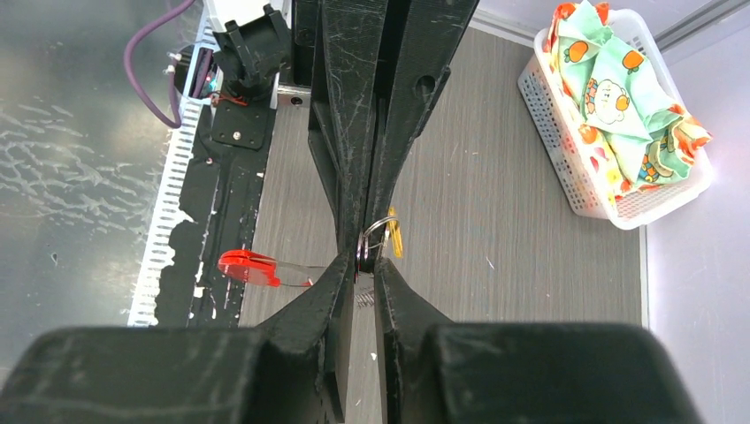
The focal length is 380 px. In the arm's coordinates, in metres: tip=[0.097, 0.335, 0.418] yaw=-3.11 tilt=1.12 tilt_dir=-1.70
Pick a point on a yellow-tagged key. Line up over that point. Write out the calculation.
Yellow-tagged key: at (392, 227)
Spot straight below the gripper: (354, 265)
Gap right in the picture ≈ 0.014 m
Gap up in the picture ≈ 0.016 m
Picture right, in the arm's axes = (cos(yaw), sin(yaw)) = (cos(-3.11), sin(-3.11)) = (-1.000, -0.032)
Picture up, in the arm's axes = (-sin(yaw), cos(yaw)) = (0.032, -1.000)
Move = gap right * picture right + gap up * picture up = 0.014 * (-1.000, -0.032) + 0.016 * (0.032, -1.000) = (-0.013, -0.016) m
New position = tip + move = (0.097, 0.335) + (-0.013, -0.016) = (0.084, 0.319) m
Length of the move = sqrt((-0.013)^2 + (-0.016)^2) = 0.021 m
Lined up before the move (within 0.02 m)? 0.021 >= 0.02, so no
